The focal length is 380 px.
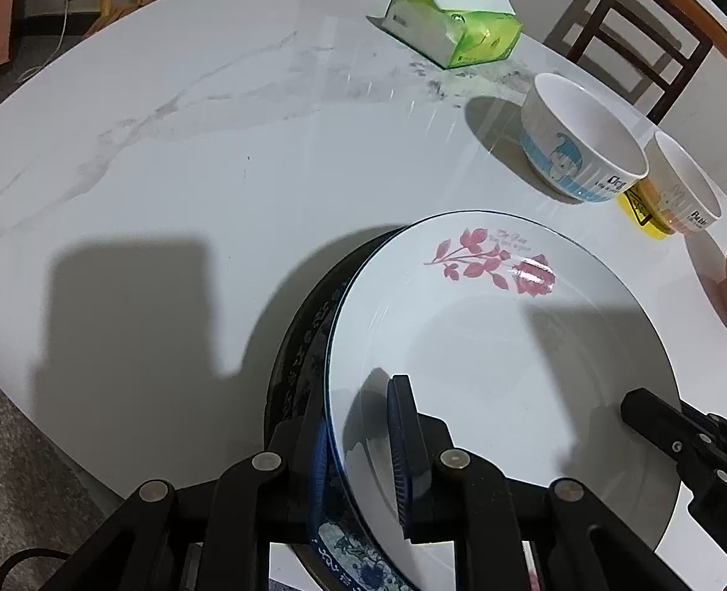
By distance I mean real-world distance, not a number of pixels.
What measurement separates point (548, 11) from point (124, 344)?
48.15 inches

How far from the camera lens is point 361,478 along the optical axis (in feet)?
0.312

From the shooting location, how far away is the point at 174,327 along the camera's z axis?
0.155 m

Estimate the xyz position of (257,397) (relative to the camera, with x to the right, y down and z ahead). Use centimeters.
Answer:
(-4.5, 4.3, 15.1)

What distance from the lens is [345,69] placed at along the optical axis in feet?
0.900

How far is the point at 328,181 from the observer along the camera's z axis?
0.212 metres

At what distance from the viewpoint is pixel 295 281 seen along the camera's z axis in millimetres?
179

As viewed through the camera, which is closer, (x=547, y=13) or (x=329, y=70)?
(x=329, y=70)

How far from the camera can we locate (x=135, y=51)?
24.4 cm

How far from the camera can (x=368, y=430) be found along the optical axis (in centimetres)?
11.2

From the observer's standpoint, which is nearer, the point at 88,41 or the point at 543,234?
the point at 543,234

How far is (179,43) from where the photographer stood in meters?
0.258

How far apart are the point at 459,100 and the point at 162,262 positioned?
270 mm

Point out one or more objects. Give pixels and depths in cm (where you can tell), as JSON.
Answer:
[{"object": "Dog bowl", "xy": [579, 146], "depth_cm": 20.1}, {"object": "blue-patterned plate", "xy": [365, 568], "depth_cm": 9.2}, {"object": "green tissue pack", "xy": [457, 24], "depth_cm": 27.5}, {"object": "dark plate", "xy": [298, 342], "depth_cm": 13.0}, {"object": "white marble table", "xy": [182, 122], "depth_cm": 21.2}, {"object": "Rabbit bowl", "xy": [683, 189]}]

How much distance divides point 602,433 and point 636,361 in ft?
0.135

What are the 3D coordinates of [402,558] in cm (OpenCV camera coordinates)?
(1.0, 6.8, 7.9)

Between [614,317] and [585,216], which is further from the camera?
[585,216]

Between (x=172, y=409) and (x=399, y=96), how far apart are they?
27.0cm
